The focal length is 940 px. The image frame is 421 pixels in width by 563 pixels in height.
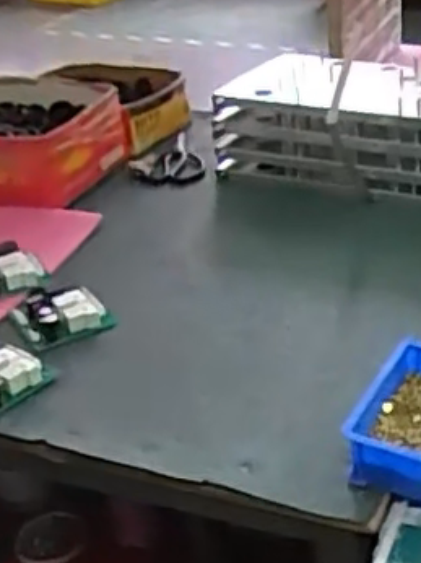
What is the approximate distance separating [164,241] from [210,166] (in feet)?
0.710

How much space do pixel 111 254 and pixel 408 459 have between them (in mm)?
508

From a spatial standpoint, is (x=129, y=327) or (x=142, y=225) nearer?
(x=129, y=327)

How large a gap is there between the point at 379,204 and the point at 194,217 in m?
0.243

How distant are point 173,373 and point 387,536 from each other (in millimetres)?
300

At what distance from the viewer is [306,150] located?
1232 millimetres

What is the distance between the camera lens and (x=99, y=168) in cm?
129.1

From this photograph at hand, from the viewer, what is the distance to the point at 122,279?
42.13 inches

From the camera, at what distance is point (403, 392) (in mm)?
831

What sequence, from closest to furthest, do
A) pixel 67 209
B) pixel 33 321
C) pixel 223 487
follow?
pixel 223 487, pixel 33 321, pixel 67 209

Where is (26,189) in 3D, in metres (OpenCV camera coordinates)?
(-0.238, -0.120, 1.255)

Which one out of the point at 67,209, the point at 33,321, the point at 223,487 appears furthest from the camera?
the point at 67,209

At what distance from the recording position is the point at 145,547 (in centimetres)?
138.9

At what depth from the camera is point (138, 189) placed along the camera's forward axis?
1317 mm

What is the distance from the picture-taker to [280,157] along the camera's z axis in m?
1.257

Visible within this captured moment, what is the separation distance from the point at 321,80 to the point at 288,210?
21.0 cm

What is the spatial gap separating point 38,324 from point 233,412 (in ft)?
0.793

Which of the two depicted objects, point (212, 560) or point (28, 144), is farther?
point (212, 560)

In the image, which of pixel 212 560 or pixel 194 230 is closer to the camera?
pixel 194 230

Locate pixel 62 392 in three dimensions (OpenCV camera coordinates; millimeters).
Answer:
(-141, 107, 926)

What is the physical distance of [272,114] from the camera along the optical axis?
4.068 feet

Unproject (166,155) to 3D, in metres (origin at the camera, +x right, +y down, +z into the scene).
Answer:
(-0.064, -0.186, 1.394)

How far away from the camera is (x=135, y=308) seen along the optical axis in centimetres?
104.7
